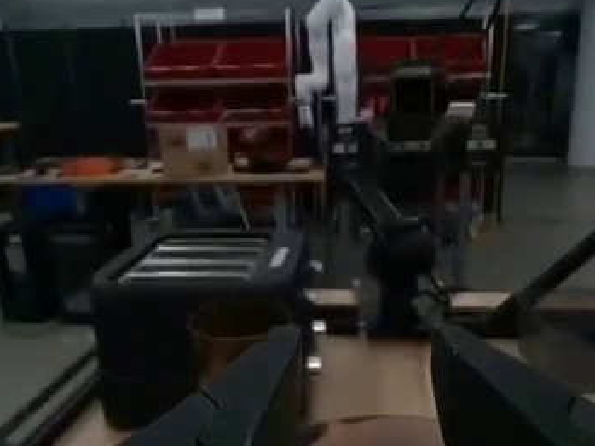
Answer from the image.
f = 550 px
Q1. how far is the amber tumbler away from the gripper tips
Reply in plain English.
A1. The amber tumbler is 41.9 cm away.

